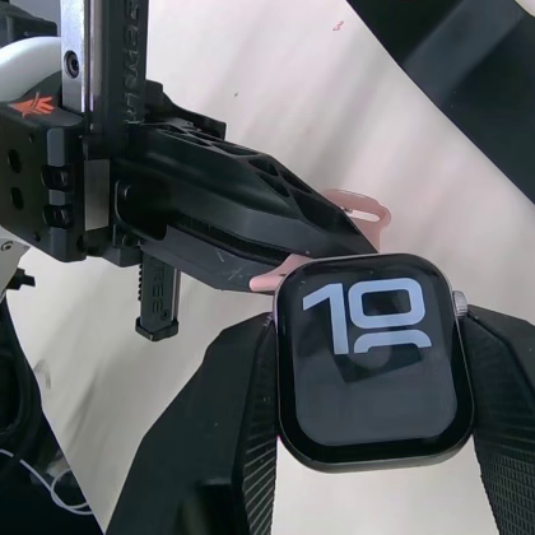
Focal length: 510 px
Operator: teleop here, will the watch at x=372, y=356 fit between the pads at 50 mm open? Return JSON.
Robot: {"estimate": true}
